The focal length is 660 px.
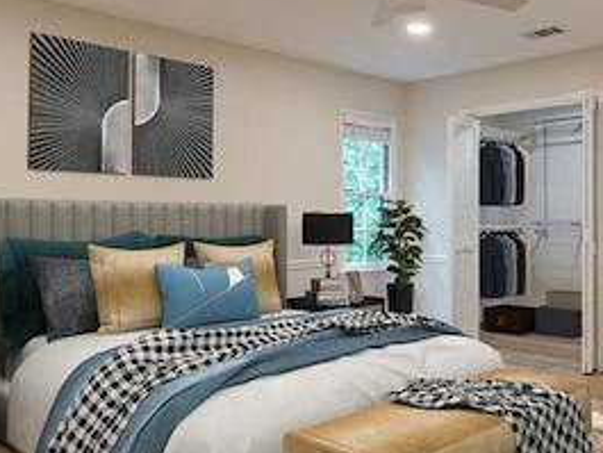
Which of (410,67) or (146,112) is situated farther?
(410,67)

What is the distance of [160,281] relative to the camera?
12.5 feet

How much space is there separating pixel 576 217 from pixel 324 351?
16.0 feet

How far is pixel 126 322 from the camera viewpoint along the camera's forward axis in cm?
377

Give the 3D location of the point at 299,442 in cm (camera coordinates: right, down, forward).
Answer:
(1, 71, 226)

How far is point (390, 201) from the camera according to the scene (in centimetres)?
657

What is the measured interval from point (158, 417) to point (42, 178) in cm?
252

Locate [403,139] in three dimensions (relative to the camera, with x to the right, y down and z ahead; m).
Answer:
(1.08, -0.90, 6.72)

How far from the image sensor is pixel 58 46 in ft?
14.8

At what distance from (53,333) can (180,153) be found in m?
1.76

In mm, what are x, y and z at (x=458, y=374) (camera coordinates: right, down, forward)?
(760, 701, 3130)

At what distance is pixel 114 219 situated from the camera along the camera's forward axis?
15.0 feet

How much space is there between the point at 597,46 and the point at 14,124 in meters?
4.29

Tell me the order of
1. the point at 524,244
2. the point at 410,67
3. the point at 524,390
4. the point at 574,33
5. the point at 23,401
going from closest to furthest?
the point at 524,390
the point at 23,401
the point at 574,33
the point at 410,67
the point at 524,244

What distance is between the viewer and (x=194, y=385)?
2.56 meters

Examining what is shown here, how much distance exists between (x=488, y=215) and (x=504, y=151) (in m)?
0.88

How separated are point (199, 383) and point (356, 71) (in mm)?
4250

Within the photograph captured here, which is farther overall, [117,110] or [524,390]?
[117,110]

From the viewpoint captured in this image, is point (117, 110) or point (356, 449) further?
point (117, 110)

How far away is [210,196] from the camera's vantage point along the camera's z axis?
5.26 meters

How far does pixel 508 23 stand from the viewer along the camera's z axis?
14.8ft

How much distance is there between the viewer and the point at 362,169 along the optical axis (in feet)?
21.2

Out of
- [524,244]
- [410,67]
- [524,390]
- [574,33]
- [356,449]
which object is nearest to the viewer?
[356,449]
